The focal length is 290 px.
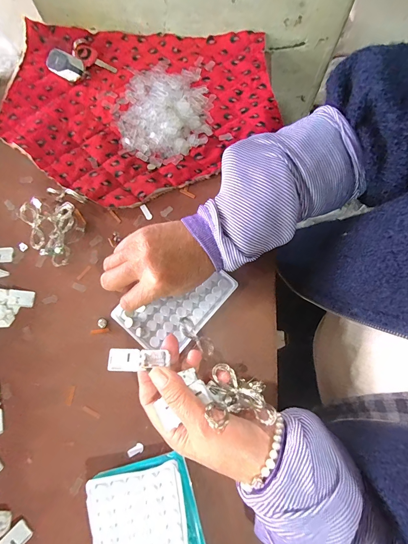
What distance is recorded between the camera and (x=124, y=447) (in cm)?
31.1

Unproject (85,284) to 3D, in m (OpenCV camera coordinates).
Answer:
(-0.150, 0.016, 0.360)

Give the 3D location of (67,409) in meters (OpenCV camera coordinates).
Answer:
(-0.154, 0.155, 0.322)

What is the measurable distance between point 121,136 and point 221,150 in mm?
145

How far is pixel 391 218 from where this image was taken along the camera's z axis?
241 millimetres

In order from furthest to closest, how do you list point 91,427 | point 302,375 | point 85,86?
1. point 302,375
2. point 85,86
3. point 91,427

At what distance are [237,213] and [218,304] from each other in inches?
4.43

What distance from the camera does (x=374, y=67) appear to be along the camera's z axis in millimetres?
256

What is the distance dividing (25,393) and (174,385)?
205mm

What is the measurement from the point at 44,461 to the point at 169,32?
23.55 inches

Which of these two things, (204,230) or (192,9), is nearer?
(204,230)

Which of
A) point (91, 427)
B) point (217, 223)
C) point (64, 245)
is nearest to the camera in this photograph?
point (217, 223)

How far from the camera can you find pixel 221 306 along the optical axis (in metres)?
0.34

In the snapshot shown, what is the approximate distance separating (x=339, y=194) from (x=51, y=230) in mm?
354

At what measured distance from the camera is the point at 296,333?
1.920ft

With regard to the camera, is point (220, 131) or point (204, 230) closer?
point (204, 230)

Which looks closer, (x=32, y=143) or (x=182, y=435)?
(x=182, y=435)

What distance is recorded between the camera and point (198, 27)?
0.43 metres

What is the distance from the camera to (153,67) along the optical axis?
1.438 feet

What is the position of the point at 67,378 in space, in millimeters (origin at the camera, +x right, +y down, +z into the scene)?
(-159, 124, 332)

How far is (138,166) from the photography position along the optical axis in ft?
1.28

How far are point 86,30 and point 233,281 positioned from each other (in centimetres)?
44.8

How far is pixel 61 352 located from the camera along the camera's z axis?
341 millimetres
